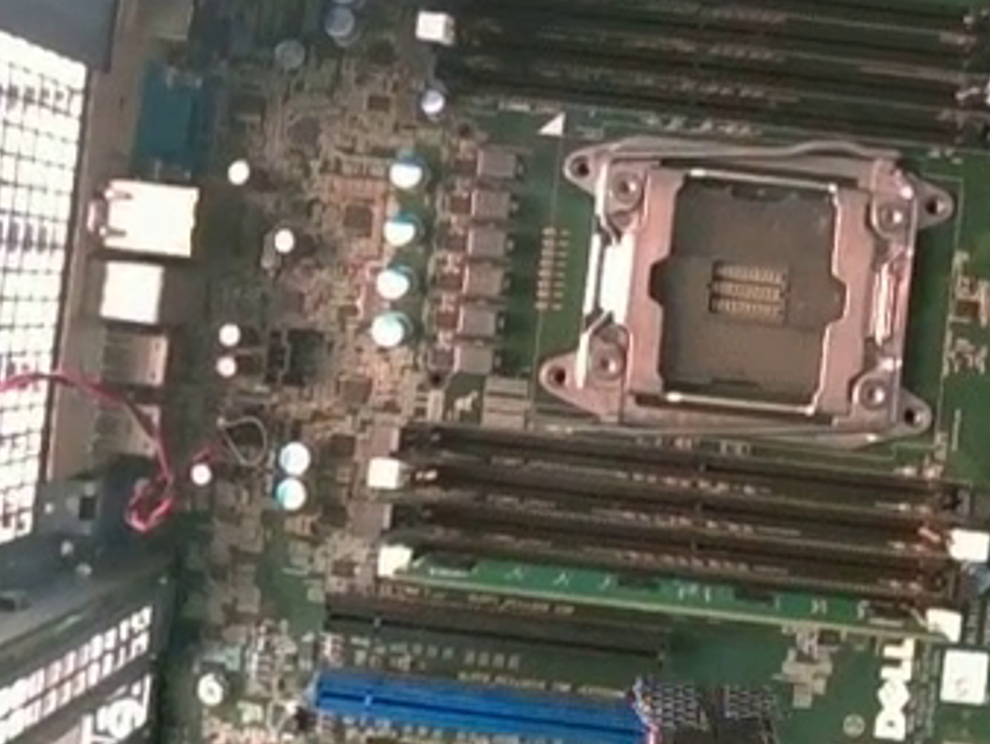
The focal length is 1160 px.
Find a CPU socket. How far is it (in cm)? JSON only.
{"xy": [754, 265], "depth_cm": 30.6}
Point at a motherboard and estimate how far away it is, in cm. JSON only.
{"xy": [680, 320], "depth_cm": 30.5}
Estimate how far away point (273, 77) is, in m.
0.313
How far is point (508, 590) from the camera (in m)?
0.280
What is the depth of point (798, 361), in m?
0.305
